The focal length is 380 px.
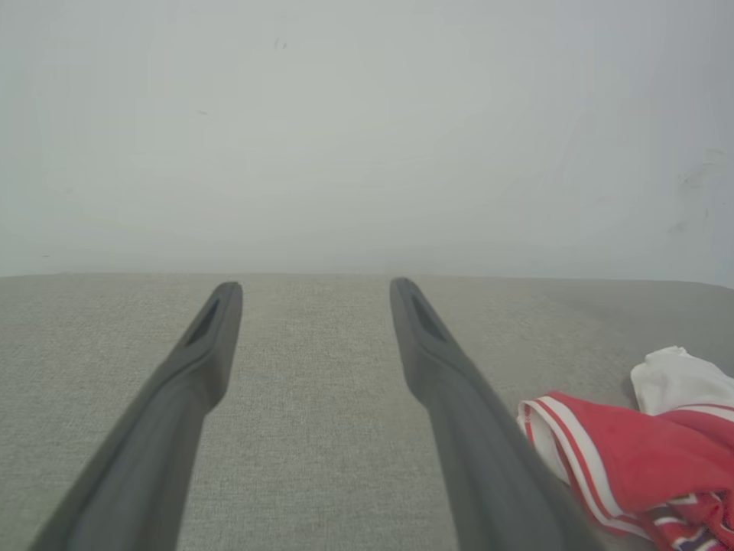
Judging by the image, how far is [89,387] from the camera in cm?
25.5

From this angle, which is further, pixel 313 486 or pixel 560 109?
pixel 560 109

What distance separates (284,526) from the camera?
198 millimetres

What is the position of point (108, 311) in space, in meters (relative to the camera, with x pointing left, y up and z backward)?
(0.251, -0.036, -0.340)

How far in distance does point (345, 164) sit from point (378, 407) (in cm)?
40.0

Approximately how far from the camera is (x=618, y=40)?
22.02 inches

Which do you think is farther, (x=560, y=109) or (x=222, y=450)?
(x=560, y=109)

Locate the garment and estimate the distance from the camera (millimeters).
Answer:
(672, 451), 200 millimeters

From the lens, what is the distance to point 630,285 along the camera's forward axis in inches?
21.00

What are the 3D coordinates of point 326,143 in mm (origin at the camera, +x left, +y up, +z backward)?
(62, 198, -550)

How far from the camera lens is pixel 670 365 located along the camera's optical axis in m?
0.305

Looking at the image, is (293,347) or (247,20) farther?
(247,20)

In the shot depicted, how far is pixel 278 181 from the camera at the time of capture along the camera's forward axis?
564 millimetres

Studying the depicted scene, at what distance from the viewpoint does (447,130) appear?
22.65 inches

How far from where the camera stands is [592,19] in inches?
21.18

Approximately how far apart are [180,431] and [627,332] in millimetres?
463

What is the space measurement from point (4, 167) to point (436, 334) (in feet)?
2.281

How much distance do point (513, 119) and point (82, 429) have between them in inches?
25.40
